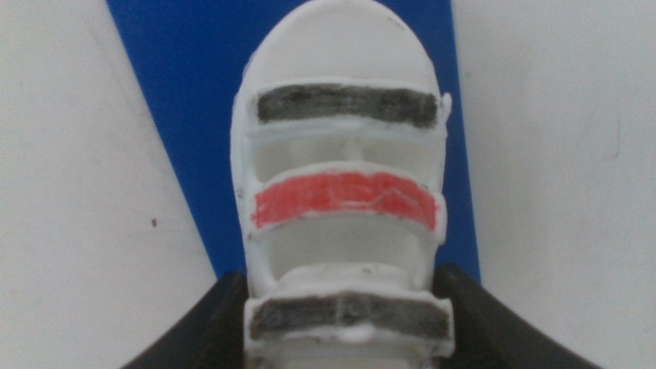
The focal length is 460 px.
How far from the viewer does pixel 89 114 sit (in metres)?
0.144

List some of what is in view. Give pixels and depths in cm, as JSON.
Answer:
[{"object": "mat", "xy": [185, 124], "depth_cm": 15.0}, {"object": "shoe", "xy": [343, 195], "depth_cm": 8.8}]

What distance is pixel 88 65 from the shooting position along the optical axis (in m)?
0.140

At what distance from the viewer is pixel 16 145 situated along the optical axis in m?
0.144

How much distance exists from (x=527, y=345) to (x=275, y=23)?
0.113m

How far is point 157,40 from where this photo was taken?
140 millimetres

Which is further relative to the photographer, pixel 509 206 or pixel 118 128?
pixel 509 206

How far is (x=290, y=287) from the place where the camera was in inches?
3.28

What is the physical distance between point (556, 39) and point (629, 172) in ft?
0.217

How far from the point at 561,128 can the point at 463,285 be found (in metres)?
0.103

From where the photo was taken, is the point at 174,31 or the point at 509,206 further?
the point at 509,206

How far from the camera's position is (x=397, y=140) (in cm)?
9.5

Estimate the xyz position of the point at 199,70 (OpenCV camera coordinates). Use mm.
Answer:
(-42, -36, 145)

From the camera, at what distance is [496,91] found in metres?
0.166

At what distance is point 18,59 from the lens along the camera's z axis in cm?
13.6

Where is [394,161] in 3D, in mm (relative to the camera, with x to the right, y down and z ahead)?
(13, -5, 96)

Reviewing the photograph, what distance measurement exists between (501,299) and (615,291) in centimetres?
5.4

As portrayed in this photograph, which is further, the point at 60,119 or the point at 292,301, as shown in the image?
the point at 60,119
